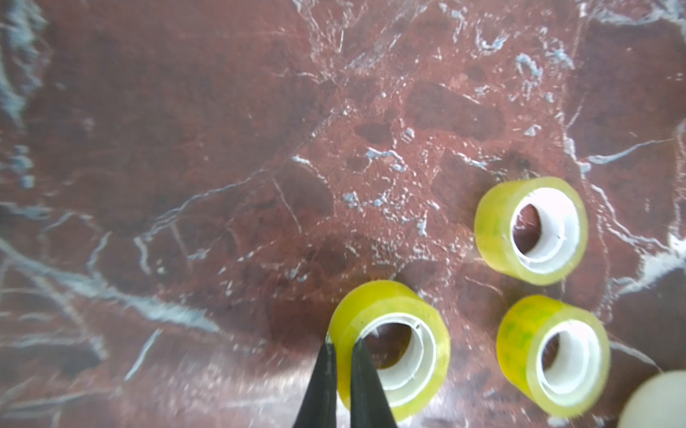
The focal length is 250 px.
Question: Give me the range from the camera to the spot at (215, 340).
Answer: 105 mm

Question: Need the closer of the held roll at (372, 302) and the spot at (409, 136) to the camera.
Answer: The held roll at (372, 302)

Question: What's the range from the camera to the spot at (191, 295)?
Answer: 104 mm

Question: Is the spot at (152, 173) less than 190 mm from the camera?
Answer: Yes

Question: Let me know the depth of the spot at (225, 298).
Answer: 106 mm

